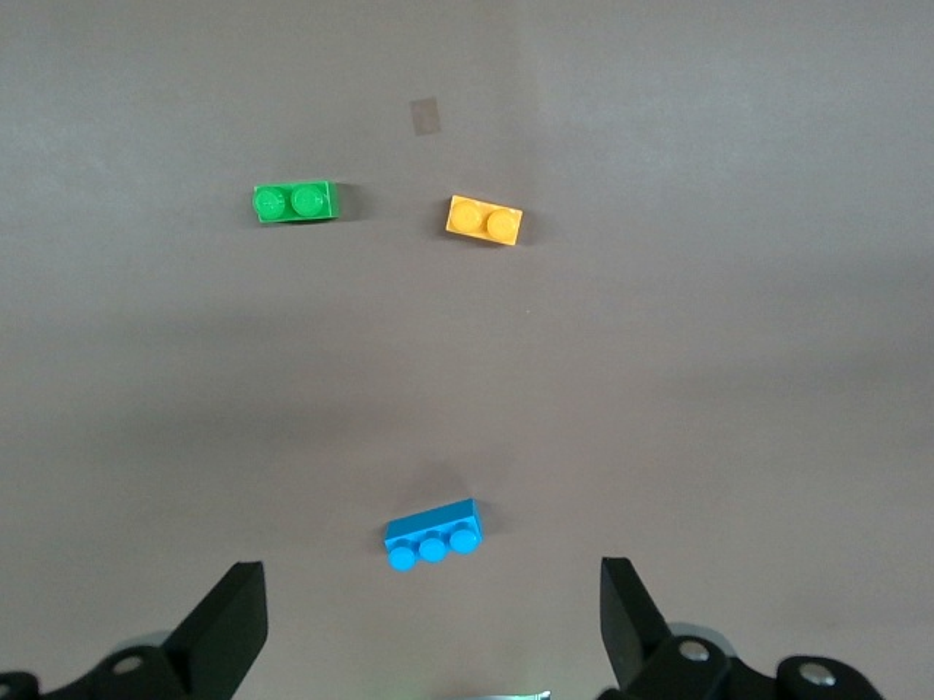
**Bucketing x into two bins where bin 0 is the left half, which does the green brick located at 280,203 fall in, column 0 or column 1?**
Column 0.

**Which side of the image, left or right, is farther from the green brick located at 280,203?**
Right.

